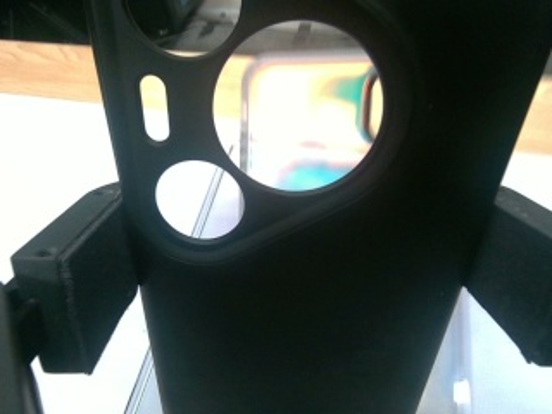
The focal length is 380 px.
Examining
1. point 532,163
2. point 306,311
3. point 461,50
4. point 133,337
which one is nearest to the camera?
point 461,50

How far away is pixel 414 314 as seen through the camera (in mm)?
88

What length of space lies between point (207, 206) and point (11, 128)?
0.674ft

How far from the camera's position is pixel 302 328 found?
90 millimetres

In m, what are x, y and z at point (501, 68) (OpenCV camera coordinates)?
(0.040, -0.025, 0.067)

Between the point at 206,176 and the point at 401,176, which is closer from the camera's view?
the point at 401,176

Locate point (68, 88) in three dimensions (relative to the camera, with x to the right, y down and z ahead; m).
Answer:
(-0.208, -0.118, 0.369)

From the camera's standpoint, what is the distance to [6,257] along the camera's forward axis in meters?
0.24

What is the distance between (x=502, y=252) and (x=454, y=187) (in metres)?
0.02

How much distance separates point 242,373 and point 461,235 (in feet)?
0.21

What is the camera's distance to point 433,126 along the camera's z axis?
0.07m

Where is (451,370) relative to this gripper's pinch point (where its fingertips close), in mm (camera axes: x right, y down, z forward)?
(74, 69, 61)

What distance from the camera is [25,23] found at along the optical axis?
1255mm

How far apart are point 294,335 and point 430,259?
0.04 meters

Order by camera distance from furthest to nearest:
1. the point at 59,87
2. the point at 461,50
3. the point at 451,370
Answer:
the point at 59,87 → the point at 451,370 → the point at 461,50

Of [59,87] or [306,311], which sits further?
[59,87]

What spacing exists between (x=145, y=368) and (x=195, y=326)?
130 mm

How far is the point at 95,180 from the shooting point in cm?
27.1

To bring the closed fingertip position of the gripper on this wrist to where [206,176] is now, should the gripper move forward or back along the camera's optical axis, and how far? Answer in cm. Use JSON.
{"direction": "forward", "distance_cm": 14.8}

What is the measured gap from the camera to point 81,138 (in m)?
0.30

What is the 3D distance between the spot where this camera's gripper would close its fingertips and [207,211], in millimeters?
138

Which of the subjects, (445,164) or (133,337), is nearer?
(445,164)

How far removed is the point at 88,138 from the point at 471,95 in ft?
0.96

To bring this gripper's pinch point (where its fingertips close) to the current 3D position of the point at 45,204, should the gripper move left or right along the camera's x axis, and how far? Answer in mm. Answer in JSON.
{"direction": "left", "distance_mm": 172}

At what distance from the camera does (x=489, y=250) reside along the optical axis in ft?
0.27

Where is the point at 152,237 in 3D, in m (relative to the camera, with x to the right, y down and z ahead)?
(-0.027, 0.007, 0.081)

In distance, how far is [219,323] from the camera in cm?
8.9
